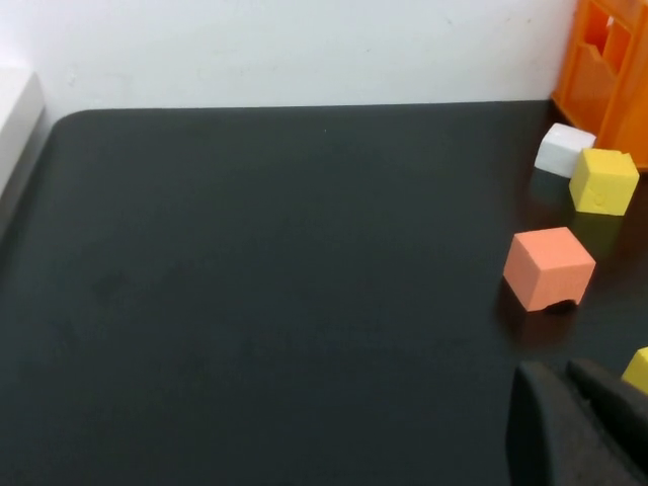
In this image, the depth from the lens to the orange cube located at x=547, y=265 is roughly 0.368 meters.
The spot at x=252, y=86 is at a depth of 0.589 meters.
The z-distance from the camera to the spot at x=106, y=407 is 0.331 meters.
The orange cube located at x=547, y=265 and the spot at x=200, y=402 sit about 0.217 meters from each other.
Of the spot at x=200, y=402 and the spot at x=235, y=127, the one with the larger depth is the spot at x=235, y=127.
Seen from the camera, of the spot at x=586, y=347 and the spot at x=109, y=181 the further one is the spot at x=109, y=181.
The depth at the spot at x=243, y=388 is 0.341 meters.
